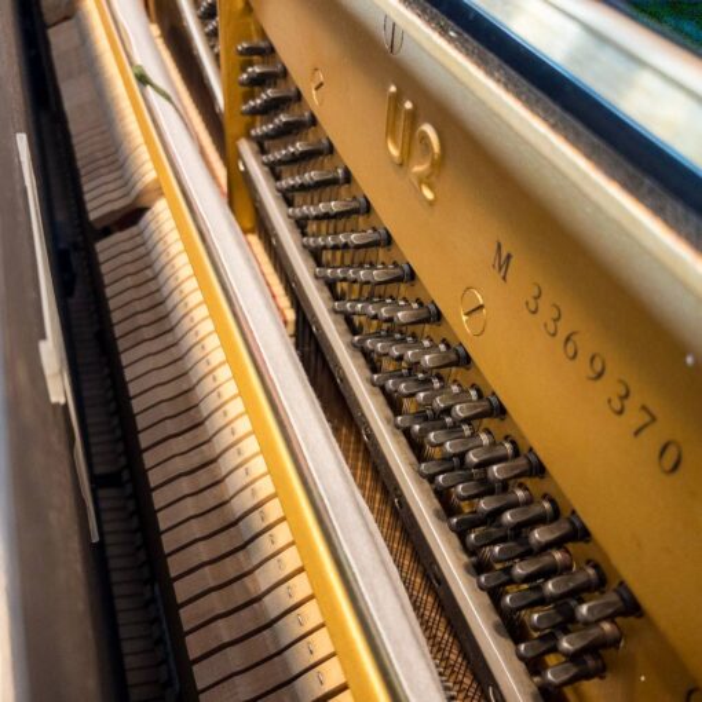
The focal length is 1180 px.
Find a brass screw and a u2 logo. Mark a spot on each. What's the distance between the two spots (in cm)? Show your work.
Brass screw: pixel (474, 311), depth ≈ 48.2 cm
U2 logo: pixel (412, 143), depth ≈ 51.5 cm
Offset in the image plane ≈ 7.8 cm
Depth offset = 51.5 − 48.2 = 3.3 cm
Total distance = √(offset in the image plane² + depth offset²) = √(7.8² + 3.3²) = 8.5 cm
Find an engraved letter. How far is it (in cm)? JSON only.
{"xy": [398, 125], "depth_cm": 52.7}
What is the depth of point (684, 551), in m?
0.380
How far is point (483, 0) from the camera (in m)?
0.452
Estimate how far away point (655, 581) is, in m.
0.395
